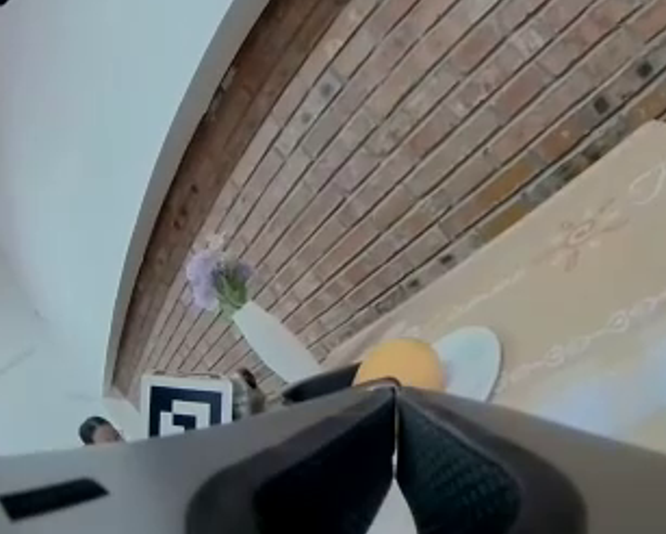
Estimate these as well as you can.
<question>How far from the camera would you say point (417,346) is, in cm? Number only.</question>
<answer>27.9</answer>
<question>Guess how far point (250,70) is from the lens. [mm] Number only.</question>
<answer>749</answer>
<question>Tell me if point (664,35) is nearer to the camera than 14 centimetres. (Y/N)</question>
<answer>N.</answer>
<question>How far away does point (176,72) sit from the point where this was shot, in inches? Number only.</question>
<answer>27.3</answer>
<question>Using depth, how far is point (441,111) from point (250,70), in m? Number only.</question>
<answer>0.499</answer>
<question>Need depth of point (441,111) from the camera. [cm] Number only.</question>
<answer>58.5</answer>
